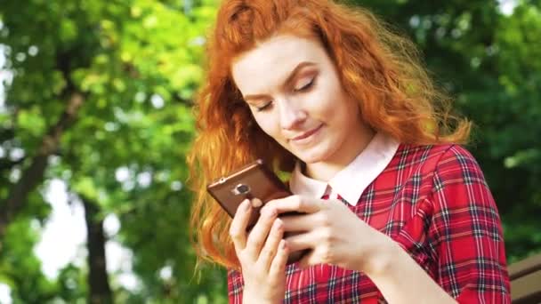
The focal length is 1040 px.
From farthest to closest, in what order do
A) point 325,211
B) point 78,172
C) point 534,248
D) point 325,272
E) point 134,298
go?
point 134,298 → point 78,172 → point 534,248 → point 325,272 → point 325,211

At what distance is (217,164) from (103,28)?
7.55 m

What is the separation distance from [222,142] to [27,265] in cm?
1471

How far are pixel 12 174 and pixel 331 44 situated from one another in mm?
10801

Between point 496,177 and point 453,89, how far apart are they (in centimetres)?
101

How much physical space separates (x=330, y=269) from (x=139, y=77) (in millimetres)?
8101

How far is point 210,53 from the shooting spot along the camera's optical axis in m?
2.26

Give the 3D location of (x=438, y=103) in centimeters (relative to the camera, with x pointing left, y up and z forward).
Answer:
(-38, 11, 238)

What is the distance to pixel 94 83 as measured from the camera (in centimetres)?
978

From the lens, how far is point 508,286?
202 cm

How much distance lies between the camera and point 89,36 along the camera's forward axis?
966 cm

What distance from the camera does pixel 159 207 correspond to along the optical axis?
11758 millimetres

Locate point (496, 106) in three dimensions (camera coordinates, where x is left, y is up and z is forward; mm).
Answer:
(-2227, 451, 10266)

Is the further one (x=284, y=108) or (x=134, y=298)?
(x=134, y=298)

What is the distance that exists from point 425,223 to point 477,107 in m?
8.58

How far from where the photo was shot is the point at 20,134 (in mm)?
11219

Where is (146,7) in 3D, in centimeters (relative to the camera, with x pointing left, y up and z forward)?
(114, 132, 956)

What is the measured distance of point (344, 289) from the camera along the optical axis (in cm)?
209

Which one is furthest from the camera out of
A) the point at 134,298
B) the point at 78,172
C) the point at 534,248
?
the point at 134,298

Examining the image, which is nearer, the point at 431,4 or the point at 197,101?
the point at 197,101

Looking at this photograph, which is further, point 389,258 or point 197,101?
point 197,101

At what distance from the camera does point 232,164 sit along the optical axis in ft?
7.73

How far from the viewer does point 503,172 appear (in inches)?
420
